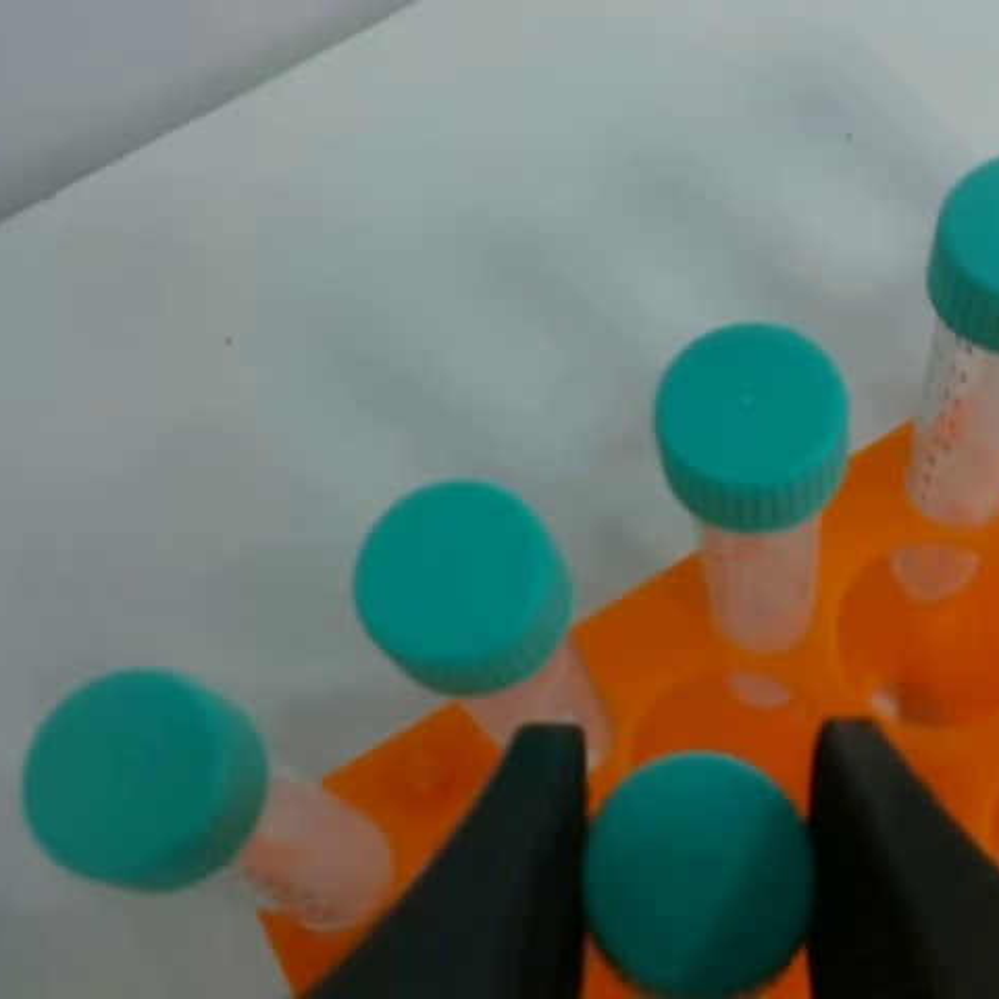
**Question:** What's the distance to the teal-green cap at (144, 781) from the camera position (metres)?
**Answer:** 0.114 m

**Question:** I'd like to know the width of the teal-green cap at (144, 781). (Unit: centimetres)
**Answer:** 2.1 cm

